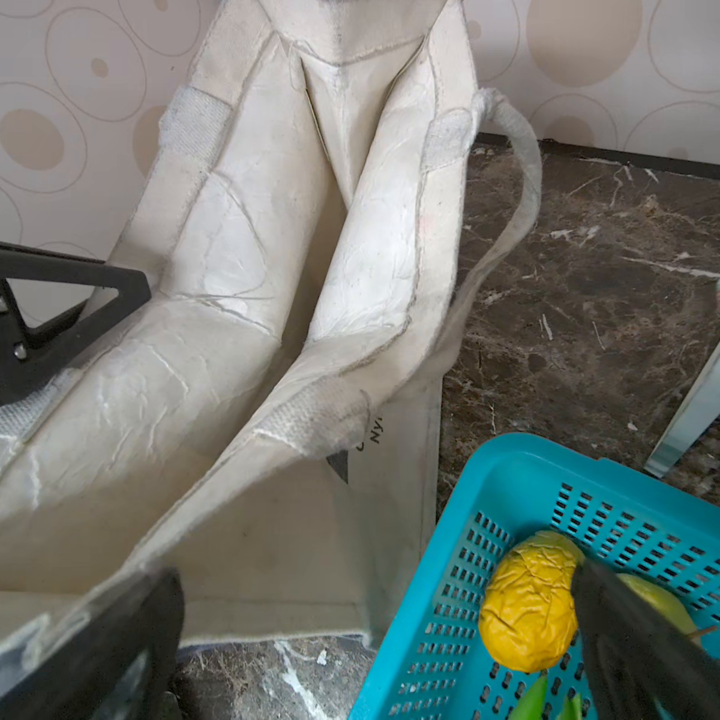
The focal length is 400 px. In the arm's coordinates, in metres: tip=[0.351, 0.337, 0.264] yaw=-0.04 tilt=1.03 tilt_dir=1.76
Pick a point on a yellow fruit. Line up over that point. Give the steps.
Yellow fruit: at (528, 623)
Where the gripper would land: (486, 596)
Offset right in the image ≈ 0.024 m
Offset up in the image ≈ -0.014 m
Image right, in the arm's axes = (cos(yaw), sin(yaw)) = (cos(-0.04), sin(-0.04)) = (0.999, -0.040)
Image up, in the arm's axes = (-sin(yaw), cos(yaw)) = (0.040, 0.999)
Move = offset right * image right + offset up * image up = 0.024 * (0.999, -0.040) + (-0.014) * (0.040, 0.999) = (0.023, -0.015) m
Target = tip + move = (0.351, 0.337) + (0.023, -0.015) = (0.374, 0.322) m
Distance to move = sqrt(0.023^2 + (-0.015)^2) = 0.027 m
Lined up already (within 0.02 m)? 0.027 >= 0.02, so no
